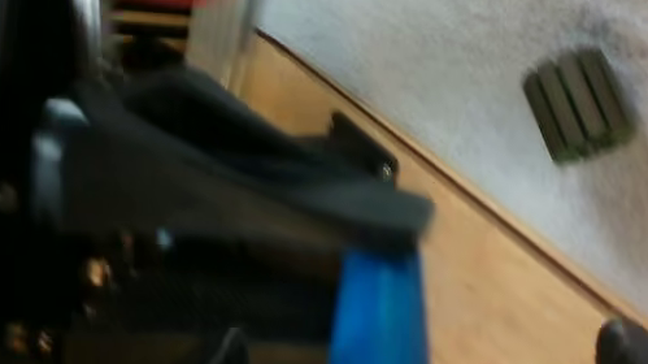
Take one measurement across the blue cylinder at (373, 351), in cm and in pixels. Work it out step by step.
Real span: about 1.7 cm
Endpoints: (329, 351), (427, 351)
Span in the image = 427 - 329 = 98 px
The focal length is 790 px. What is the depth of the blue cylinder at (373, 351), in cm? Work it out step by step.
Distance = focal length * real span / span in the image = 790 * 1.7 / 98 = 13.7 cm
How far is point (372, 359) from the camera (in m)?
0.130
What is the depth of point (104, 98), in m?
0.162
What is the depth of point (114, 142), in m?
0.151
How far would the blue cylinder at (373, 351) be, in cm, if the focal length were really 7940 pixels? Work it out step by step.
Distance = focal length * real span / span in the image = 7940 * 1.7 / 98 = 137.7 cm
